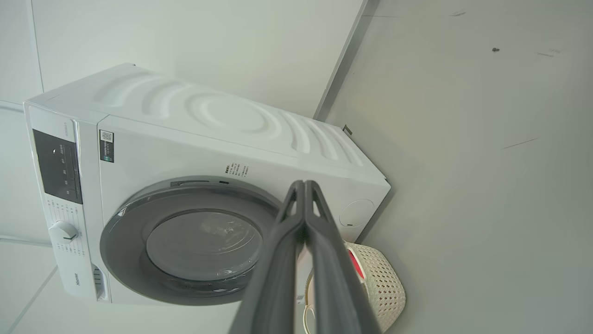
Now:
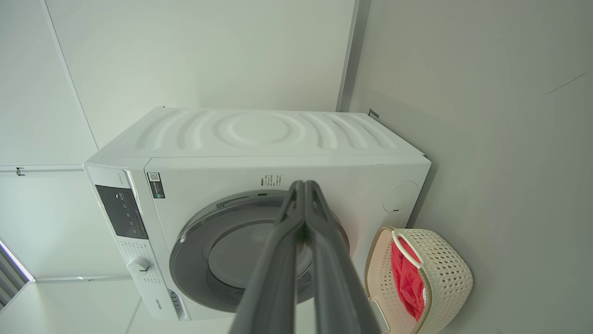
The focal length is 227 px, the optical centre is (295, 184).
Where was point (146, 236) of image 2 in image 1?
[80, 201]
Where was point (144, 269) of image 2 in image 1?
[69, 237]
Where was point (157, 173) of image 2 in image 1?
[111, 133]
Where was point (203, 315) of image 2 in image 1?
[128, 300]
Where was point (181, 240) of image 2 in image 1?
[120, 213]
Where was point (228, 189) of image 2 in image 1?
[188, 169]
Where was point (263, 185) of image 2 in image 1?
[227, 173]
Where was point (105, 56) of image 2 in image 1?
out of view
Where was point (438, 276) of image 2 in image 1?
[376, 293]
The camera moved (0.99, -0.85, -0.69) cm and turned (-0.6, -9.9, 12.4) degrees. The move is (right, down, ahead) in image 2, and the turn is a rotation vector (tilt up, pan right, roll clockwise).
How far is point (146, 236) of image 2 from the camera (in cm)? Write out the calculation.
Match in image 1: (80, 201)
Lens distortion: too large to triangulate
Depth ≈ 55.8 cm
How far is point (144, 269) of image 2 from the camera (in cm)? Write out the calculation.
Match in image 1: (69, 237)
Lens distortion: too large to triangulate
Depth ≈ 60.0 cm
